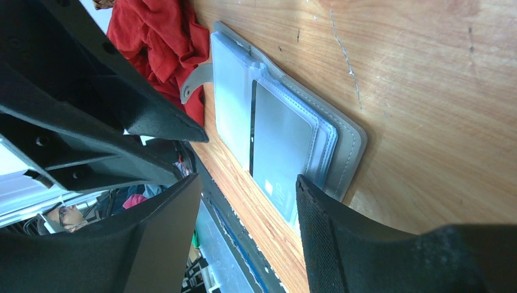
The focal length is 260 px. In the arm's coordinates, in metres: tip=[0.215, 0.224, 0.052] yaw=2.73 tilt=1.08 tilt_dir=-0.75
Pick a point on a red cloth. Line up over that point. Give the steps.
Red cloth: at (156, 36)
Where the gripper would land: (284, 165)
Gap right in the image ≈ -0.220 m
Gap up in the image ≈ 0.041 m
Image right, in the arm's axes = (cos(yaw), sin(yaw)) = (cos(2.73), sin(2.73)) = (-0.916, 0.400)
Image up, in the arm's axes = (-sin(yaw), cos(yaw)) = (-0.400, -0.916)
Move = gap right · image right + gap up · image up = -0.220 · (-0.916, 0.400) + 0.041 · (-0.400, -0.916) = (0.185, -0.126) m
New position = tip + move = (0.215, 0.224) + (0.185, -0.126) = (0.400, 0.098) m
Distance to move = √(0.185² + (-0.126)²) = 0.224 m
Lined up to begin with (within 0.02 m)? 0.224 ≥ 0.02, so no
